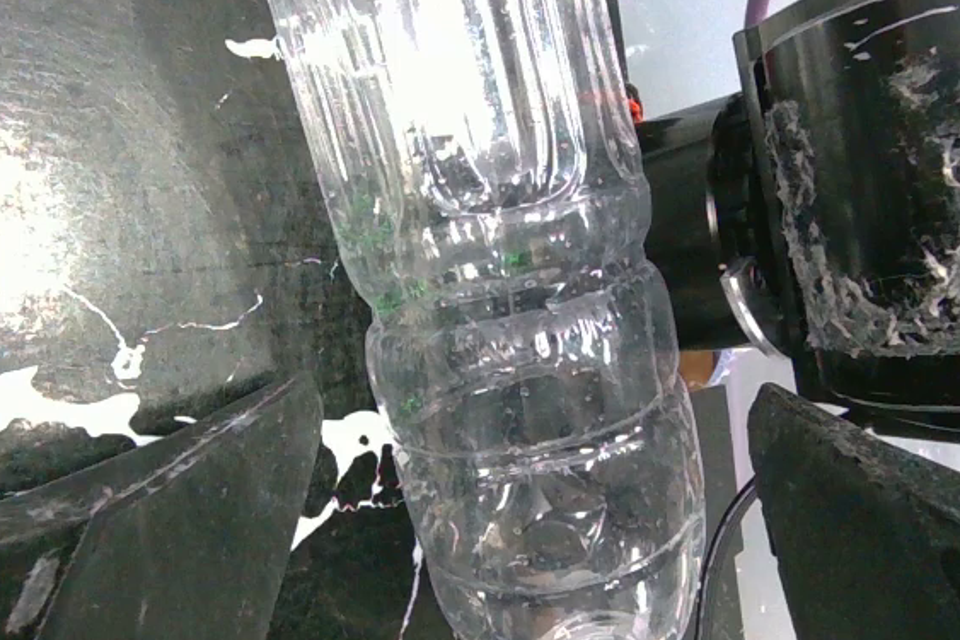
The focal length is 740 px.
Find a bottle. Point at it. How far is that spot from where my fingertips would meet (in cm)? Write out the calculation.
Where the fingertips would meet: at (527, 404), depth: about 14.9 cm
Bottle: at (437, 4), depth: about 11.5 cm
Forward = object depth - fingertip depth = 11.5 - 14.9 = -3.4 cm
Right of the fingertips: about -1.4 cm
Down from the fingertips: about -6.7 cm
Distance = sqrt(forward^2 + right^2 + down^2) = sqrt((-3.4)^2 + (-1.4)^2 + (-6.7)^2) = 7.6 cm
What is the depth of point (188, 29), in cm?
14.2
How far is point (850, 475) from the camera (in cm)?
9.7
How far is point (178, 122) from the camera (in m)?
0.14
